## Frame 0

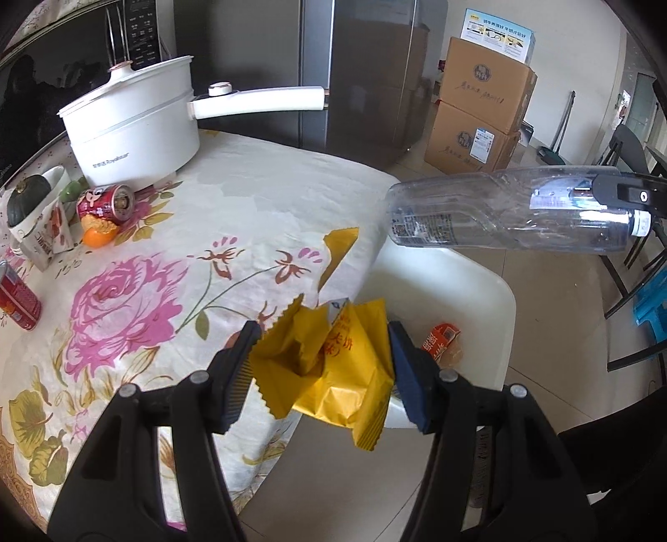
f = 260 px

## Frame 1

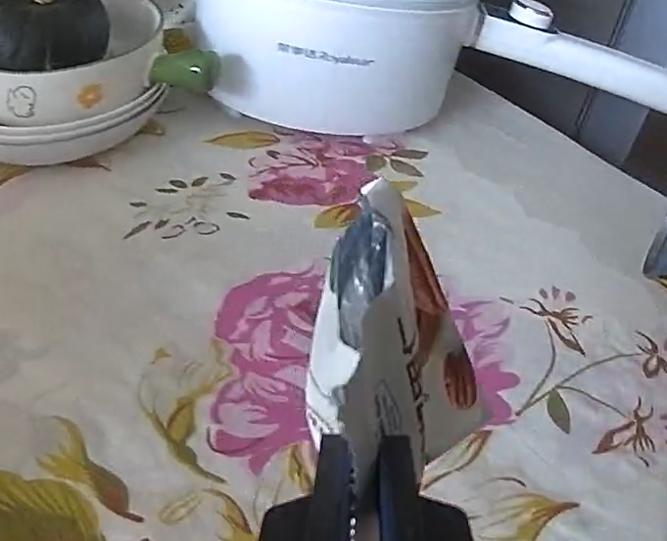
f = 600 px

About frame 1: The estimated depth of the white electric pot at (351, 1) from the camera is 362 millimeters.
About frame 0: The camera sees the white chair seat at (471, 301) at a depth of 341 millimeters.
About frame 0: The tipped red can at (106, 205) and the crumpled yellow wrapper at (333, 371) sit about 324 millimeters from each other.
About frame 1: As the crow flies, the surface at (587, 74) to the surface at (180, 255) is 357 millimeters.
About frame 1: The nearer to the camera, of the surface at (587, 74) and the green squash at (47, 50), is the green squash at (47, 50).
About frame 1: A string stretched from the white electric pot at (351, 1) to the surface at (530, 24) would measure 170 millimeters.
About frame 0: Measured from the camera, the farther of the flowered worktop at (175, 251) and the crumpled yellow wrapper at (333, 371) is the flowered worktop.
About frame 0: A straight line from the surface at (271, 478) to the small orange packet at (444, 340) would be 384 millimeters long.
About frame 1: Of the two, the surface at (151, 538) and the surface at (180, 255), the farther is the surface at (180, 255).
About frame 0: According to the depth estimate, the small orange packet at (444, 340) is 364 millimeters from the camera.
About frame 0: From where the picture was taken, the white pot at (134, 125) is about 224 millimeters away.
